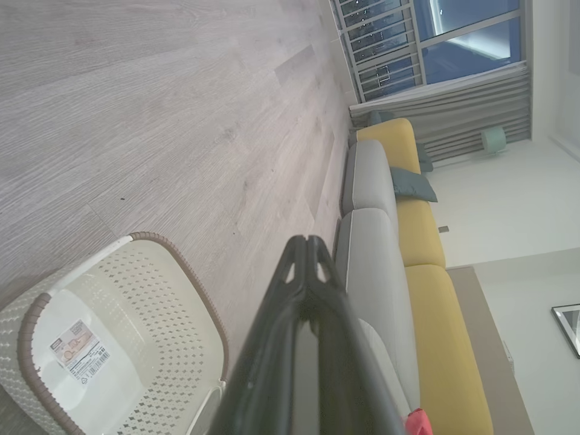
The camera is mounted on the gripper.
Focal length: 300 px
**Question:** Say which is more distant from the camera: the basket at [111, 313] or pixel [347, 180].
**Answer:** Pixel [347, 180].

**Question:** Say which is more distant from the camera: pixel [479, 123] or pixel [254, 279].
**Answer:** Pixel [479, 123].

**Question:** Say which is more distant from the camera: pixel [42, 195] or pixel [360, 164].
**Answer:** Pixel [360, 164].

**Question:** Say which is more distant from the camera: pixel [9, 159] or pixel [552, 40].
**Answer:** Pixel [552, 40].

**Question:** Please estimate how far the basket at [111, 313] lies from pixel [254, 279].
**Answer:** About 0.48m.

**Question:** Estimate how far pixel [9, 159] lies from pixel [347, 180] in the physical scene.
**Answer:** About 2.22m.

